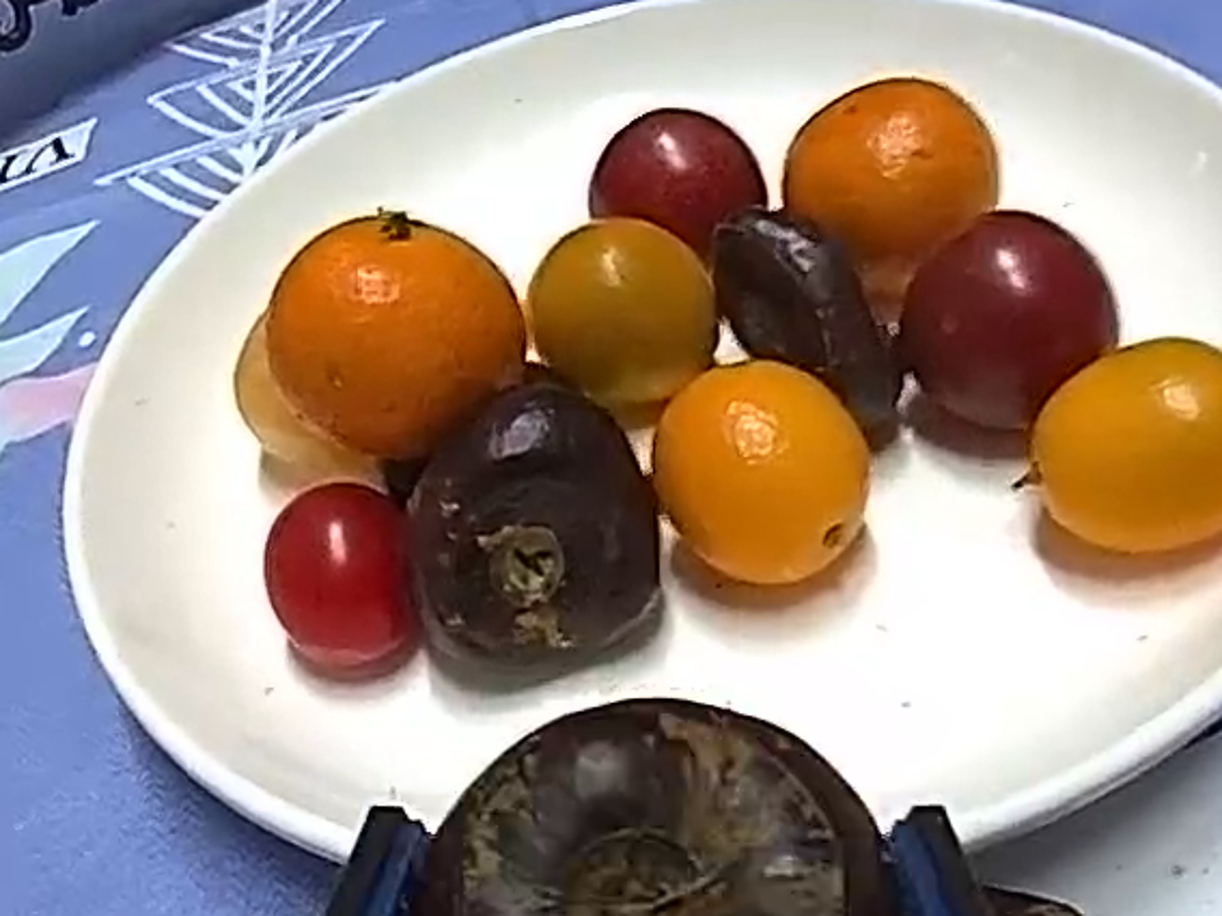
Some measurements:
Seen in the photo, is the small orange located at column 759, row 468 positioned left or right of the white plate located at column 988, row 682? left
Can you tell me if the dark brown fruit located at column 651, row 906 is right or left of the white plate located at column 988, row 682 in this shot? left
In camera depth, does carrying the dark brown fruit located at column 651, row 906 to the white plate located at column 988, row 682 take it farther from the lens or closer to the lens? farther
Suppose the fingers open to 0.62 inches. Is the small orange located at column 759, row 468 narrow enough to slip between them? no
